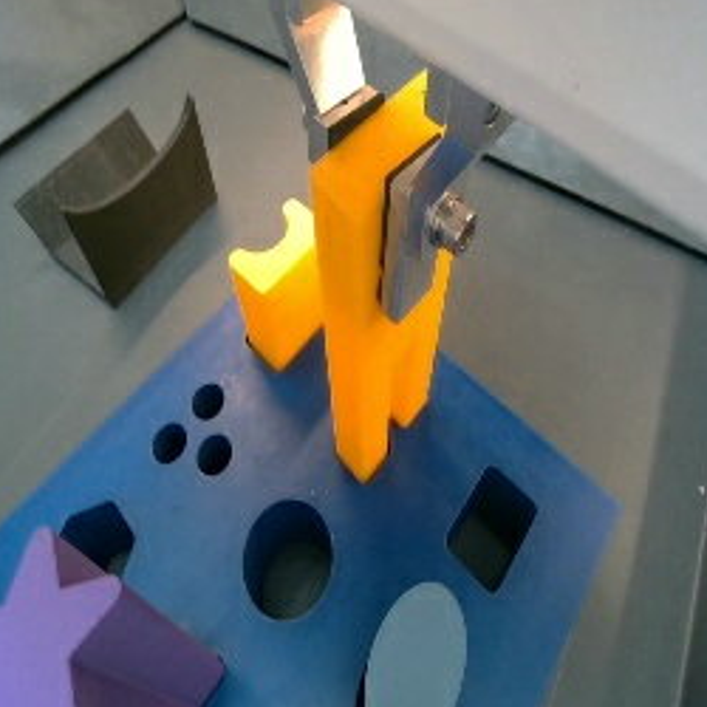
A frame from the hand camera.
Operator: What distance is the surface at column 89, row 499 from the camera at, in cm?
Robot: 22.2
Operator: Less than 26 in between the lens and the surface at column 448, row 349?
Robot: Yes
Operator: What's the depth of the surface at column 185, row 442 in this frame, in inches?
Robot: 10.0
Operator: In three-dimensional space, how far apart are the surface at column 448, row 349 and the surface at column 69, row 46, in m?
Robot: 0.483
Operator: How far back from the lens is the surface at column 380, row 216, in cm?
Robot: 12.8
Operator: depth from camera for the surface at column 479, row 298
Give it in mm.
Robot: 344
